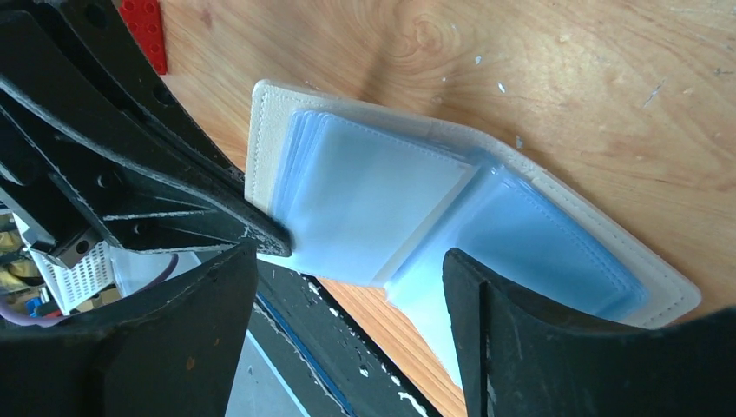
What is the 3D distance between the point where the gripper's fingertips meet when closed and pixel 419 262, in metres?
0.034

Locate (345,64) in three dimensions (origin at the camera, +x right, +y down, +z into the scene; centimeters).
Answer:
(-0.9, -7.2, 18.8)

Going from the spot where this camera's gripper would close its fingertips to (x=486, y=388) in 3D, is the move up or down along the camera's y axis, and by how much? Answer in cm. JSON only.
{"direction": "down", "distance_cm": 2.9}

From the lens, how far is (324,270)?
6.87 inches

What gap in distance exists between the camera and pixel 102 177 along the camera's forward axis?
15.1 cm

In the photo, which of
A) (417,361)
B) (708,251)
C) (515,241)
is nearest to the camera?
(708,251)

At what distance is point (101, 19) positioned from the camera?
133 mm

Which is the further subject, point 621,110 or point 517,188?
point 517,188

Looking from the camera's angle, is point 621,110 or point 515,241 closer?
point 621,110

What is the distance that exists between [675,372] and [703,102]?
93mm

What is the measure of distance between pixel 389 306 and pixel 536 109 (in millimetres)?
128

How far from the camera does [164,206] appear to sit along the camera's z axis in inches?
6.23

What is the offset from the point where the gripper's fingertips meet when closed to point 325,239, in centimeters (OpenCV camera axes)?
(-1.0, -0.4, 1.0)

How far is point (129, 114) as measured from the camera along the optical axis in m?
0.139

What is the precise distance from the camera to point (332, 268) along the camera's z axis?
0.173 m

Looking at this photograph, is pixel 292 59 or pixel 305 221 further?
pixel 292 59

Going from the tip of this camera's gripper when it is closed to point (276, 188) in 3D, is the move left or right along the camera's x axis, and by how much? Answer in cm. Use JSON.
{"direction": "left", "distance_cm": 2.8}

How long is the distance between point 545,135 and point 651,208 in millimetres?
39

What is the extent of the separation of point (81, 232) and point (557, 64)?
20.2 centimetres

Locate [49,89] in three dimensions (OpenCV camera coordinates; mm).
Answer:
(-101, -37, 118)

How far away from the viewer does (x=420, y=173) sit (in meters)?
0.134

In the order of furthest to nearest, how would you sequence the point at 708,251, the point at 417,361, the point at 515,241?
the point at 417,361, the point at 515,241, the point at 708,251

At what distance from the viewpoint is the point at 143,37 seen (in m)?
0.327

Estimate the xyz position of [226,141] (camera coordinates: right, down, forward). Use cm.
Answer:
(-11.1, -5.3, 30.0)

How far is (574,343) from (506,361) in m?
0.030

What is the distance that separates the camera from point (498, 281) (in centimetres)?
10.1

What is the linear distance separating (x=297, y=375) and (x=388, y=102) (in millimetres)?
238
